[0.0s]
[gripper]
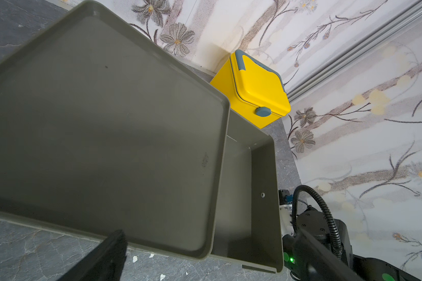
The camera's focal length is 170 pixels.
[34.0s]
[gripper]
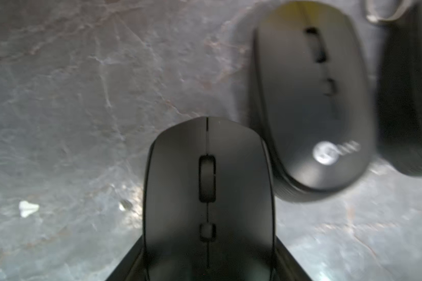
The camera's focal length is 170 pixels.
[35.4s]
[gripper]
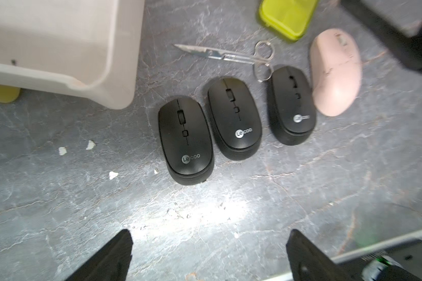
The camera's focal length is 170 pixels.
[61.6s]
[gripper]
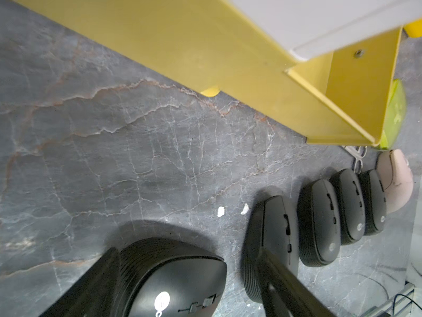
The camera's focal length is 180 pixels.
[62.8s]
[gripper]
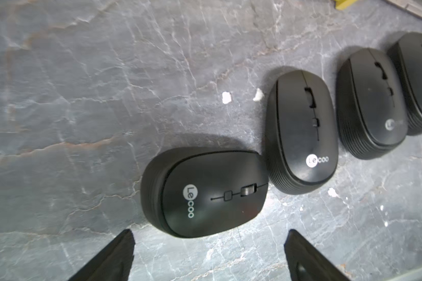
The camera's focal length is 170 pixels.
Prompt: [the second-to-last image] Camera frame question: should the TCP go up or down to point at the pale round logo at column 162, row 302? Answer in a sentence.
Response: That's a move down.

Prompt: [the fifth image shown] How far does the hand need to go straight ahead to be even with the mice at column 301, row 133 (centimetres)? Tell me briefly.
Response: 5.6 centimetres ahead.

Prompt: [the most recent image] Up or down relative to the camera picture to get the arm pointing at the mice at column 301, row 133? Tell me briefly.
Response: Up from the camera's view.

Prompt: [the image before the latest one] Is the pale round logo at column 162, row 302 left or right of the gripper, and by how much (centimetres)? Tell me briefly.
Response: Roughly 1.4 centimetres to the left.

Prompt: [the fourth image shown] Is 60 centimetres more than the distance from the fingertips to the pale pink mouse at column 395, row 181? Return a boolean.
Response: True

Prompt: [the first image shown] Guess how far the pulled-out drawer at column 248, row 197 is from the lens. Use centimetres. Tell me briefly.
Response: Roughly 29.5 centimetres.

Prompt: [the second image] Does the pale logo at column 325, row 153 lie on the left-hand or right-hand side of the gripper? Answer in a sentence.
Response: I'd say right.

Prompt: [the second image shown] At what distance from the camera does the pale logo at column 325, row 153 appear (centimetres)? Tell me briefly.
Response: About 7.9 centimetres from the camera.

